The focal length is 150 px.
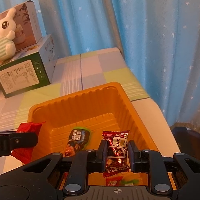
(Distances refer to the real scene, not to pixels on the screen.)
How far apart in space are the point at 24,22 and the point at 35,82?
24.5 centimetres

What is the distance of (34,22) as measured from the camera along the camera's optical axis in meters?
0.530

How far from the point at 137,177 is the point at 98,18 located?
679mm

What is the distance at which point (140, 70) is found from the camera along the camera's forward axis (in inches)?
32.47

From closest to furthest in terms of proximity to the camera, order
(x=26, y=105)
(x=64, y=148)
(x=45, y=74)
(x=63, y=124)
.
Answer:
(x=64, y=148) → (x=63, y=124) → (x=26, y=105) → (x=45, y=74)

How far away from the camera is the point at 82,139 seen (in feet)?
0.963

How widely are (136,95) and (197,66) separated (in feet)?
1.933

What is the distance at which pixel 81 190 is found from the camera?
0.180 ft

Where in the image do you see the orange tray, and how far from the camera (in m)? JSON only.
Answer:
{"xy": [85, 96], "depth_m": 0.335}

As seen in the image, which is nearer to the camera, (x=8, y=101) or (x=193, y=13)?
(x=8, y=101)

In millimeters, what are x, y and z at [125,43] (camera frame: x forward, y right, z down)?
(709, 121, -276)

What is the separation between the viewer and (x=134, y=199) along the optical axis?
0.156ft

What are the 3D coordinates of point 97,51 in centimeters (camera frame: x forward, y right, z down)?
(67.1, -1.5, -22.0)

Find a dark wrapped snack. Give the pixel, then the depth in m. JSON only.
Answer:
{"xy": [77, 138], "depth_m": 0.296}

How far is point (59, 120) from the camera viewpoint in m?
0.344

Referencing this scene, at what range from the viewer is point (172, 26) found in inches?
22.43

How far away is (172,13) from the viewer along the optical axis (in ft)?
1.742

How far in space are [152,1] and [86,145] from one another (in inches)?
25.21

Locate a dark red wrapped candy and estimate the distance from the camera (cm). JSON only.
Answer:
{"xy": [116, 151], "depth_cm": 13.0}

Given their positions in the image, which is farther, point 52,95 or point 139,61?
point 139,61
